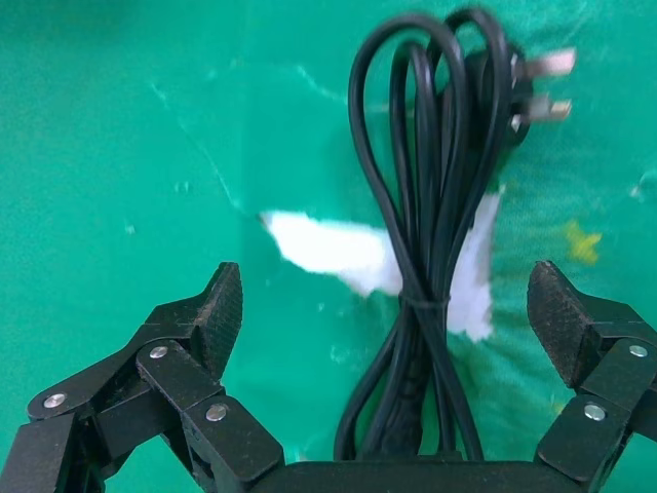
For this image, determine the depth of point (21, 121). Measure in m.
The depth is 0.280 metres.
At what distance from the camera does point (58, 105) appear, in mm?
I'd say 268 millimetres.
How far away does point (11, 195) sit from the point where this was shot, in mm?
Somewhere near 288 millimetres.
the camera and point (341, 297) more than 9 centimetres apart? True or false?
True
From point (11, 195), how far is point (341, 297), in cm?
Around 22.1 centimetres.
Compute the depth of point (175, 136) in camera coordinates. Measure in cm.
Maybe 24.0 centimetres.
